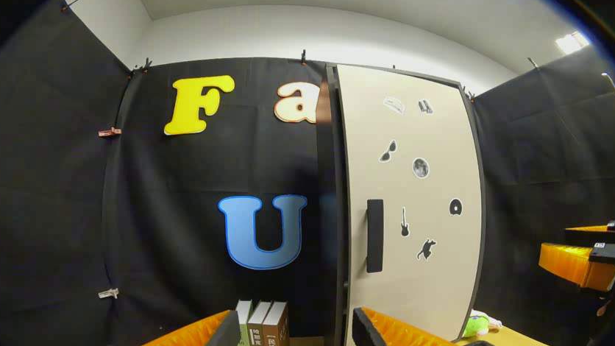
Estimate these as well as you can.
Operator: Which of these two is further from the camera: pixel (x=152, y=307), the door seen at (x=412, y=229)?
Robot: pixel (x=152, y=307)
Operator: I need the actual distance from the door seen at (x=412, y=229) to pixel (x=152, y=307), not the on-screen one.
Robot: 95.5 centimeters
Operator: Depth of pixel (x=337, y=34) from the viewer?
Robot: 110.6 centimeters
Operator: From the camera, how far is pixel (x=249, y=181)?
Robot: 86.3 centimeters
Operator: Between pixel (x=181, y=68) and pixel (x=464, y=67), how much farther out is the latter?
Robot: 39.1 centimeters
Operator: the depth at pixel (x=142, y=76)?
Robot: 81.2 centimeters
